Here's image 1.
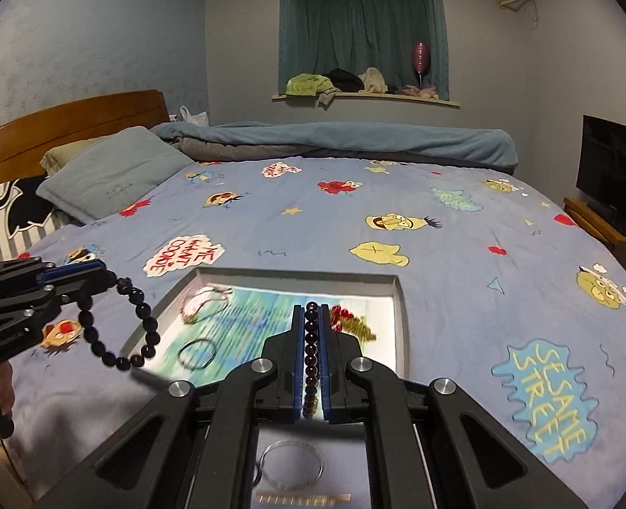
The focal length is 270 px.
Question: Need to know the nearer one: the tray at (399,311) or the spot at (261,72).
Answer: The tray at (399,311).

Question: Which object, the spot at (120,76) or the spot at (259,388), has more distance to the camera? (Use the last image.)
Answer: The spot at (120,76).

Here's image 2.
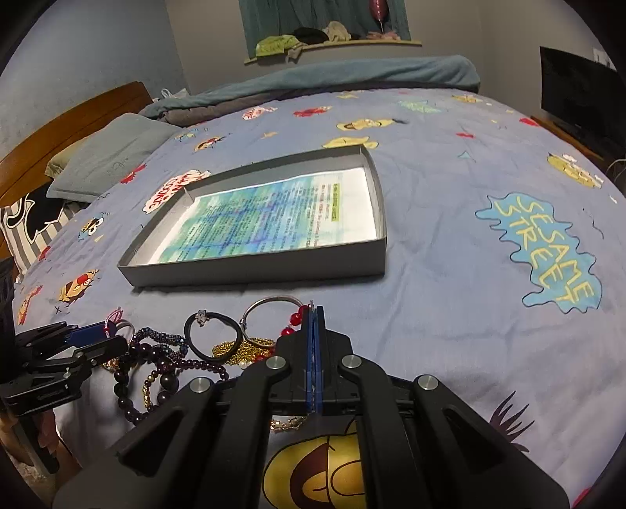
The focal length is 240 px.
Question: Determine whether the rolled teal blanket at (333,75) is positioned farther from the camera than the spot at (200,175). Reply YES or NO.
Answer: YES.

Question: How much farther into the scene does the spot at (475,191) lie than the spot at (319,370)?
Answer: About 14.5cm.

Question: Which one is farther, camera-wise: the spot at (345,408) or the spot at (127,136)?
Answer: The spot at (127,136).

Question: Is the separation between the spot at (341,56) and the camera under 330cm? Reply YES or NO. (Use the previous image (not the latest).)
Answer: YES.

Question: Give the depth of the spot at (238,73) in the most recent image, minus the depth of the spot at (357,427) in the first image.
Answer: 153.5cm.

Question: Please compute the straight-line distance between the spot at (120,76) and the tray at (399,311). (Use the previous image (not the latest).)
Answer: About 191.2cm.

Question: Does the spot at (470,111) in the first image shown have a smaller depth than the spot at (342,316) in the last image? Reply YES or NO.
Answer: NO.

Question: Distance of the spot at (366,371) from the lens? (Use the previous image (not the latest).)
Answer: About 7.4cm.

